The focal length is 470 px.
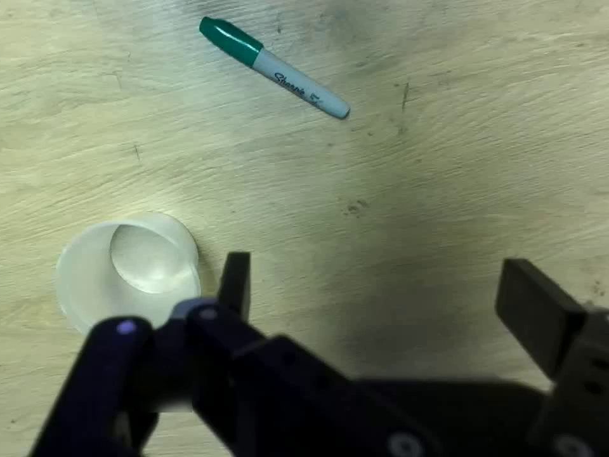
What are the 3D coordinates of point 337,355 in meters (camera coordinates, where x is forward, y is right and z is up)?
(0.478, 0.033, -0.130)

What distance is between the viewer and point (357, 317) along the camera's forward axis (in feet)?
1.53

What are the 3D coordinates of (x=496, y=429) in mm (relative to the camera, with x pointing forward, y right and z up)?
(85, 34, -36)

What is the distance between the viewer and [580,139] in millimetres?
420

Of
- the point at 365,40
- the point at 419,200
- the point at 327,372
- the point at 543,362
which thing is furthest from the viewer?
the point at 419,200

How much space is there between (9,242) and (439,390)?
457 millimetres

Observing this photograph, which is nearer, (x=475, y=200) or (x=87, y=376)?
(x=87, y=376)

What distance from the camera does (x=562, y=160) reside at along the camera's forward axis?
42.5 centimetres

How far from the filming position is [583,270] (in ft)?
1.50

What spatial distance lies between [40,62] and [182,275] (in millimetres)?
221

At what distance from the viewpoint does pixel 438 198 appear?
1.417ft

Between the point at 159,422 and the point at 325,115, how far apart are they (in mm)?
371

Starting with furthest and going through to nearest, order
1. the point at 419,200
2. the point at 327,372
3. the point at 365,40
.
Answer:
the point at 419,200
the point at 365,40
the point at 327,372

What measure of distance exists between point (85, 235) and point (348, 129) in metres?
0.24

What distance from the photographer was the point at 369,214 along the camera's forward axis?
43.4cm

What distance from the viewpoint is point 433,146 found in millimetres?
417

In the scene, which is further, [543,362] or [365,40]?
[365,40]

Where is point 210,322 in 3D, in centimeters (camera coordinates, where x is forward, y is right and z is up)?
(11.1, -2.3, -2.3)

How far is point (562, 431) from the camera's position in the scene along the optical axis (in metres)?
0.07

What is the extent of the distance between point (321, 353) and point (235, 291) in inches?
14.45

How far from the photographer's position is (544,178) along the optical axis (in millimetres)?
429

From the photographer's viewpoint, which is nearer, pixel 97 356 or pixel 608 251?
pixel 97 356

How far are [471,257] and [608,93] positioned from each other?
0.18 meters
